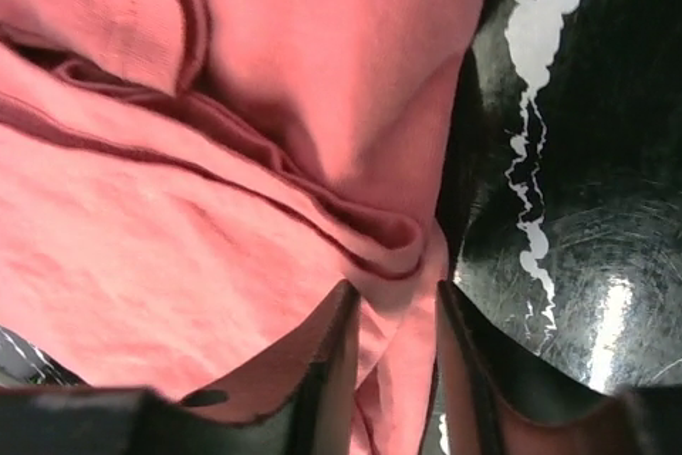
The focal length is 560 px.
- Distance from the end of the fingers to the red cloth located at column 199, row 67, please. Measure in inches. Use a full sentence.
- From the end effector fingertips to the red cloth it is 2.9 inches.
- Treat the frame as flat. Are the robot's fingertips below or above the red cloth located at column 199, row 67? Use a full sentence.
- The robot's fingertips appear below the red cloth located at column 199, row 67 in the frame.
